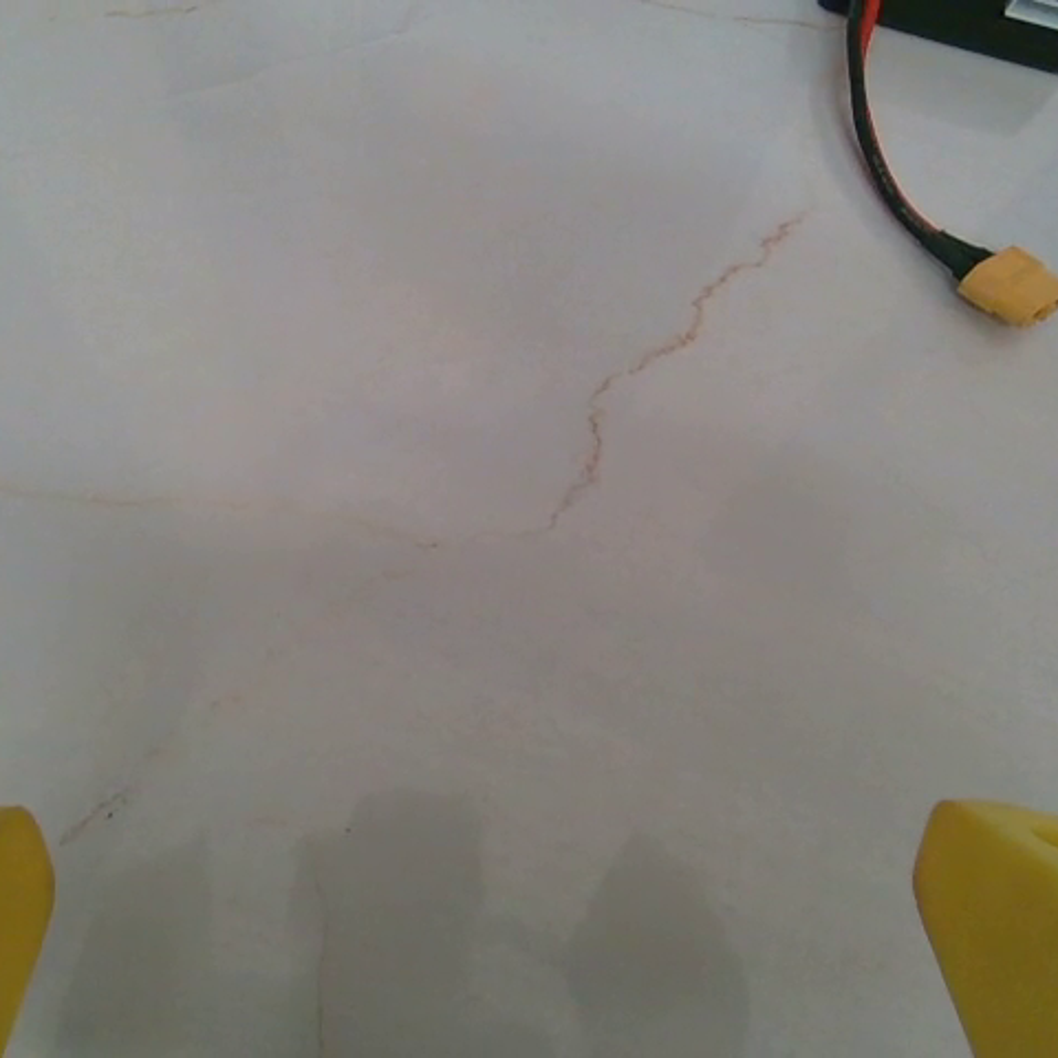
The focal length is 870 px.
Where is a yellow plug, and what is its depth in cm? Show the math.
Location: (1010, 285)
Edge pixels: (979, 264), (1048, 314)
Apparent span = sqrt((1048 - 979)^2 + (314 - 264)^2) = 85 px
True span: about 1.7 cm
Depth = focal length * true span / apparent span = 870 * 1.7 / 85 = 17.4 cm
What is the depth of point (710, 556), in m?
0.161
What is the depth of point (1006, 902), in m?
0.080
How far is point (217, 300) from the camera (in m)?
0.172
